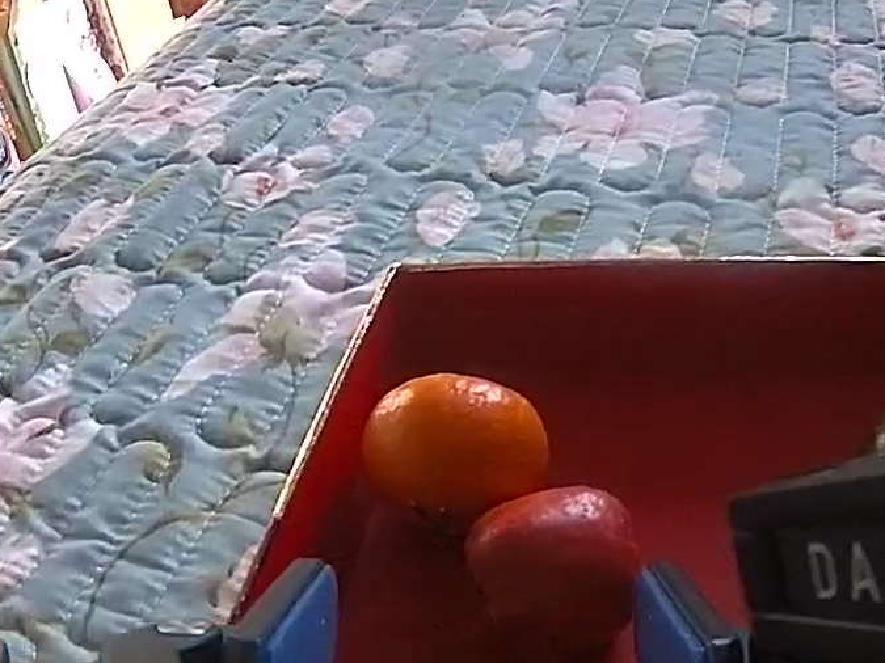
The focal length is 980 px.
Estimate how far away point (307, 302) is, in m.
0.293
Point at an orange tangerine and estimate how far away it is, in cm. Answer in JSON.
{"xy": [456, 444], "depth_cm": 19.8}
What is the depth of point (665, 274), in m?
0.234
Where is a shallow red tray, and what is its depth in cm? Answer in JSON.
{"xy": [749, 307], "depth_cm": 23.3}
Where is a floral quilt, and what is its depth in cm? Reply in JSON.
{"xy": [618, 84], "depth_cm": 38.0}
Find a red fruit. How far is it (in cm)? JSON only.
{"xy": [552, 569], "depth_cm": 17.7}
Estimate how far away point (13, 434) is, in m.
0.264
